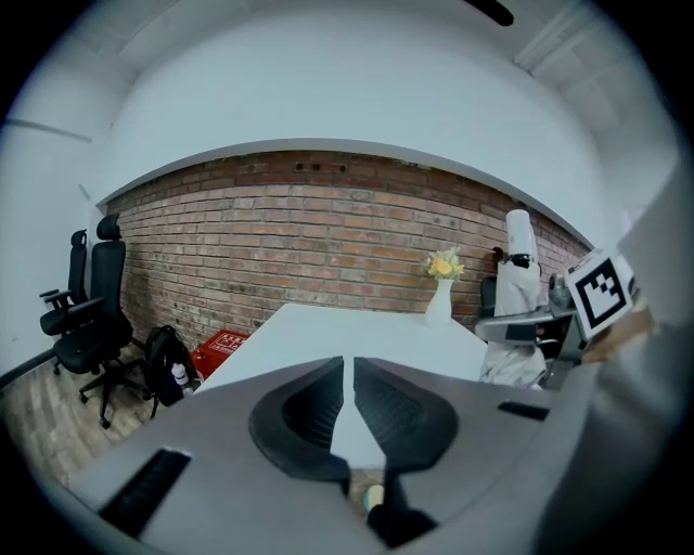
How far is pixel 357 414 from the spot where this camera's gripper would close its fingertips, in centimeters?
22.5

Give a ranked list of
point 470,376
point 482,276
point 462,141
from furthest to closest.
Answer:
point 482,276 > point 462,141 > point 470,376

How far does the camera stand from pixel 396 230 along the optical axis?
68.7 cm

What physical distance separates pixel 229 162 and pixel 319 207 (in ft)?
1.834

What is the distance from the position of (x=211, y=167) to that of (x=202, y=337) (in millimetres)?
1011

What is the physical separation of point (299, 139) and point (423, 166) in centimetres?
54.6

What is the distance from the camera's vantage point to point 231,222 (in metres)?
0.684

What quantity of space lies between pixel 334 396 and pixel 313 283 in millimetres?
657

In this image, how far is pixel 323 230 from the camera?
0.690 meters

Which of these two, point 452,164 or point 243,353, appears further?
point 452,164

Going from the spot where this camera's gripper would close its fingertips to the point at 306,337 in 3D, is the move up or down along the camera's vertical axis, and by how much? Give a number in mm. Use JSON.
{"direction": "down", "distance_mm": 133}

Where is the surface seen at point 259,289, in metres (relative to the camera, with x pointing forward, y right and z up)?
(0.742, -0.423, -0.061)

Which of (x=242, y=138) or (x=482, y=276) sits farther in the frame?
(x=482, y=276)

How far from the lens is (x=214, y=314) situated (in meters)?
0.775

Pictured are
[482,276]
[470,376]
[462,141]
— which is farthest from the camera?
[482,276]

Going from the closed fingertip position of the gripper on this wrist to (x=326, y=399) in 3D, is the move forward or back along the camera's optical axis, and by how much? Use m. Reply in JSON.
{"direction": "back", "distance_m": 0.026}

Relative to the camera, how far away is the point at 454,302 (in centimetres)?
74.8

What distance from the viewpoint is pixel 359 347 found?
1.499 feet

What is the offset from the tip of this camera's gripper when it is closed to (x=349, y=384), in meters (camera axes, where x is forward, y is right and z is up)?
(0.188, -0.002, -0.164)

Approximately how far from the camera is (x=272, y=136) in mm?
483

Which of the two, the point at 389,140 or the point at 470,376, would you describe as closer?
the point at 470,376

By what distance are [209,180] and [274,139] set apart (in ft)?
1.556

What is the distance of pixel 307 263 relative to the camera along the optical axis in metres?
0.716

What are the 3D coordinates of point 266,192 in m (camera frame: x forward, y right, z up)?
(0.659, -0.369, 0.392)

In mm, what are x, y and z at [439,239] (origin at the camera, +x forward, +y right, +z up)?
(691, 432, 179)

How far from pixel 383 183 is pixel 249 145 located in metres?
0.596

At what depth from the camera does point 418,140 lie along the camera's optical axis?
1.592 feet
